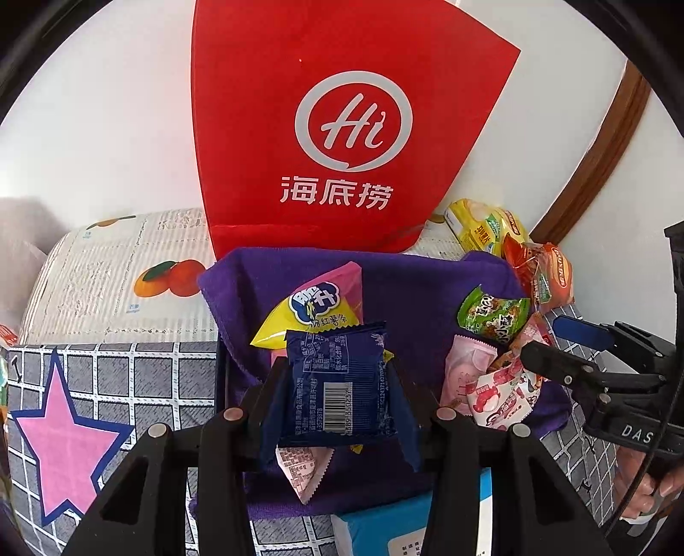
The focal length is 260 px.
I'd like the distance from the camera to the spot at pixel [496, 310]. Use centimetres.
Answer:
Seen from the camera, the spot at pixel [496, 310] lies at a depth of 24.0 centimeters.
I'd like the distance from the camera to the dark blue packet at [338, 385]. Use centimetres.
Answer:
Seen from the camera, the dark blue packet at [338, 385] lies at a depth of 10.5 centimeters.
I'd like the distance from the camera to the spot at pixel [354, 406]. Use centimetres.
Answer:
Seen from the camera, the spot at pixel [354, 406] lies at a depth of 10.2 centimeters.
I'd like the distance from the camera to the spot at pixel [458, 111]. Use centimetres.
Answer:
Seen from the camera, the spot at pixel [458, 111] lies at a depth of 14.7 centimeters.
